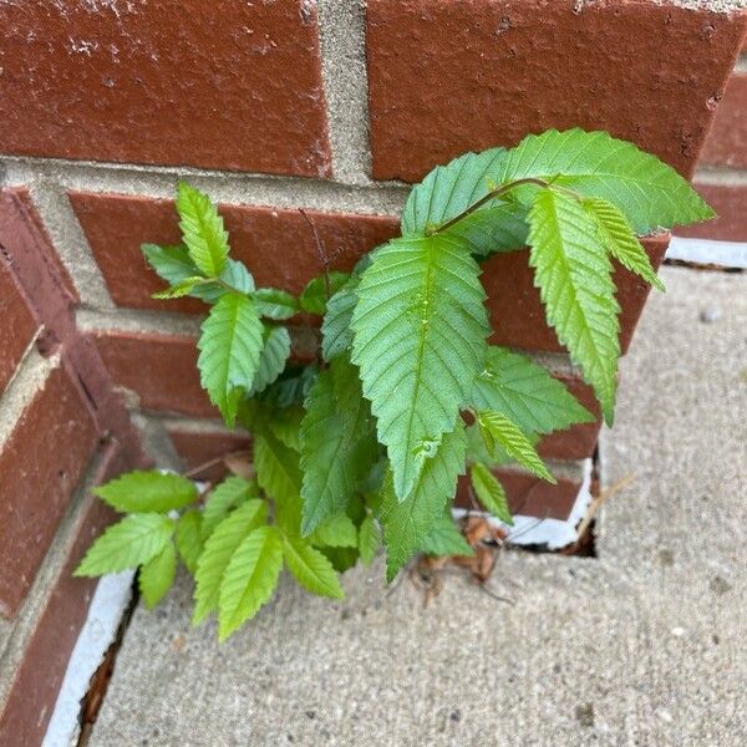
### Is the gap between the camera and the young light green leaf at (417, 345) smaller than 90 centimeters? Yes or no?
yes

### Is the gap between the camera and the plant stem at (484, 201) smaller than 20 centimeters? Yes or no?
no

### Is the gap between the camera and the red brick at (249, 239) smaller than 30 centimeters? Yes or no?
no

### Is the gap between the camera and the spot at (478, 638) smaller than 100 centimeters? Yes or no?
yes

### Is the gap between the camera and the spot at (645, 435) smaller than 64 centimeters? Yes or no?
no

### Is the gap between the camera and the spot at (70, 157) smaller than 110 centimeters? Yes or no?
yes

